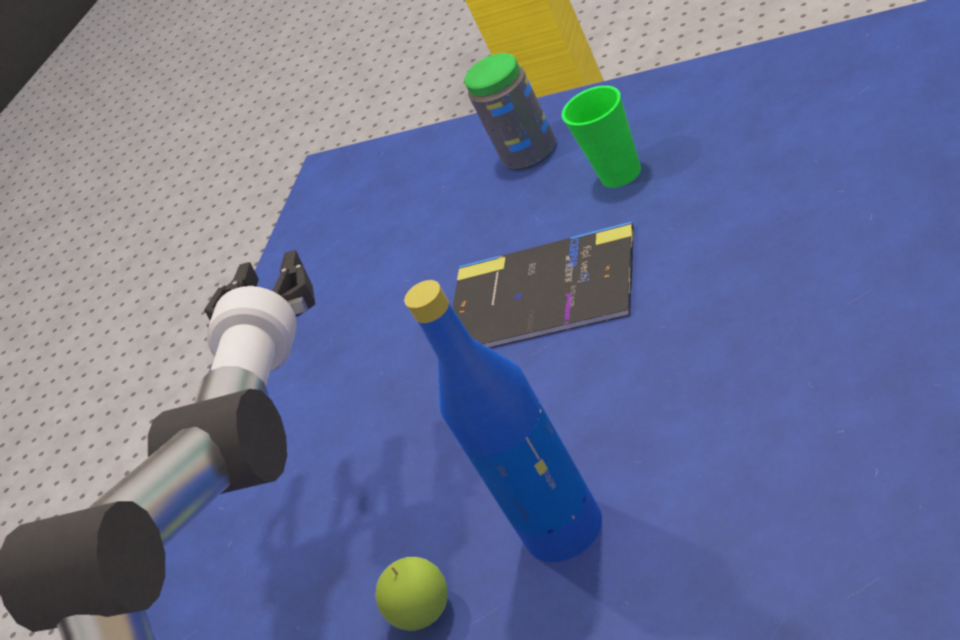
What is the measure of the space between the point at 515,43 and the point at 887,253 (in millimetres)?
1366

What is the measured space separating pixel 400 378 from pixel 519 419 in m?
0.400

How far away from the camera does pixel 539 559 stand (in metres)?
1.186

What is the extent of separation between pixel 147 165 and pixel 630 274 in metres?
3.073

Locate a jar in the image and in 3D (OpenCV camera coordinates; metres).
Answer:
(509,111), at (0.035, -0.251, 1.590)

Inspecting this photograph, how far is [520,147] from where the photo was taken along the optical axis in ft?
5.325

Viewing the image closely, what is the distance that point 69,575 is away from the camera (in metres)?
0.897

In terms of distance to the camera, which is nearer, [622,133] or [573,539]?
[573,539]

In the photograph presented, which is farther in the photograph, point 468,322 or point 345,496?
point 468,322

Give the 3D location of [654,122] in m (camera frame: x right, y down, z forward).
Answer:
(0.212, -0.240, 1.608)

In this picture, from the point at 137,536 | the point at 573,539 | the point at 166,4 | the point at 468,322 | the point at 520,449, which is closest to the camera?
the point at 137,536

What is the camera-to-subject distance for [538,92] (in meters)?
2.596

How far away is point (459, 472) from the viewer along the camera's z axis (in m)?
1.310

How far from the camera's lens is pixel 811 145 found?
1.451 m

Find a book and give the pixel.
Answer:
(547, 287)

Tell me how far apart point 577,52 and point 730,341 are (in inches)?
54.67

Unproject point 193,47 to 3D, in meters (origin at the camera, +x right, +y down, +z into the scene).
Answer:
(-1.029, -0.978, 4.751)

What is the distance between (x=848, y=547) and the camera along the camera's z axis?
1063mm

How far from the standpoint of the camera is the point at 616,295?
1.390 meters
